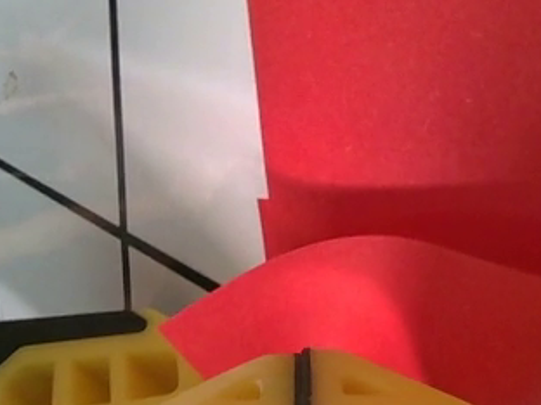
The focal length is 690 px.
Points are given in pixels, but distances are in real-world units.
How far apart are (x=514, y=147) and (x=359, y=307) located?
0.040 m

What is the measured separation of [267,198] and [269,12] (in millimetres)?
38

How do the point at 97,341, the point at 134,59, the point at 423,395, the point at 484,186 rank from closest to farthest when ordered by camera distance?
the point at 423,395 → the point at 484,186 → the point at 97,341 → the point at 134,59

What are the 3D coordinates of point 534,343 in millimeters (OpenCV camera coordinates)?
(38, 20, 98)

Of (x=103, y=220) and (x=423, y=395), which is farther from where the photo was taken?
(x=103, y=220)

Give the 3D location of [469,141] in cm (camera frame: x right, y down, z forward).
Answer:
(2.9, -0.9, 10.0)

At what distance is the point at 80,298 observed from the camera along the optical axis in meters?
0.220

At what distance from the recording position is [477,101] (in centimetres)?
9.8

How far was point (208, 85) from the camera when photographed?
14.6 cm

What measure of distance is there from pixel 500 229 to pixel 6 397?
97 millimetres

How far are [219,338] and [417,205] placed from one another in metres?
0.042

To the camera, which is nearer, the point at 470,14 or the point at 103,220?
the point at 470,14

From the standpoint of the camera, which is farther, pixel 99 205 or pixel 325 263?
pixel 99 205

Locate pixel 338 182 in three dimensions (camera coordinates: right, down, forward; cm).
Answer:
(1.2, -0.4, 12.3)

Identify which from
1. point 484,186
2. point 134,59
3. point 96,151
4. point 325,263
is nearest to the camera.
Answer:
point 484,186

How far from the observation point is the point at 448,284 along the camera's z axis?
4.21 inches

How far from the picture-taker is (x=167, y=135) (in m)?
0.162

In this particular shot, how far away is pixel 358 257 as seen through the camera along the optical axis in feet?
0.390

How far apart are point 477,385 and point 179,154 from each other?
8.5 centimetres

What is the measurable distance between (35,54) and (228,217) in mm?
90

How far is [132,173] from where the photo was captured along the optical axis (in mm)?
178

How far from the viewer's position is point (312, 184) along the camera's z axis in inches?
5.05

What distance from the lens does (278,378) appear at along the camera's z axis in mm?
83
